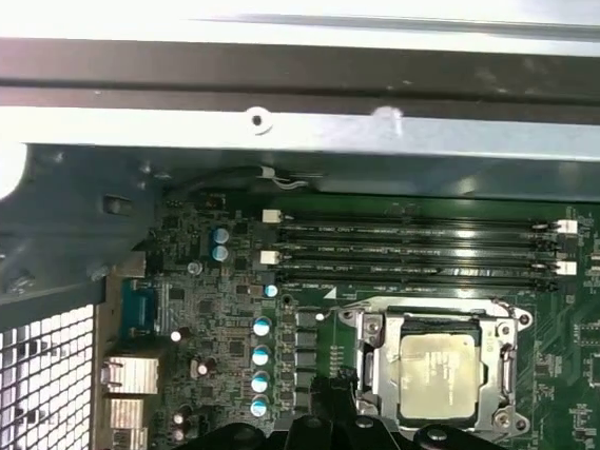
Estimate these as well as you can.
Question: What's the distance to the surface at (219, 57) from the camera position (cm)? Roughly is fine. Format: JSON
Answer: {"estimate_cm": 7}

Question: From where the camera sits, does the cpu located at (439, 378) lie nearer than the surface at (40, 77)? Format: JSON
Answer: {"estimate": false}

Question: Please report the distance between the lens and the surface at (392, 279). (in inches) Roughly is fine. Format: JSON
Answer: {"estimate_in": 9}

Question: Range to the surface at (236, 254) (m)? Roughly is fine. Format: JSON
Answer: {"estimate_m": 0.22}

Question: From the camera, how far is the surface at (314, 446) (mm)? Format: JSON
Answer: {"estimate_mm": 97}

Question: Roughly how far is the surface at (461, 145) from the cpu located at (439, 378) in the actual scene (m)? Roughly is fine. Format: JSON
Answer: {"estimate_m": 0.17}

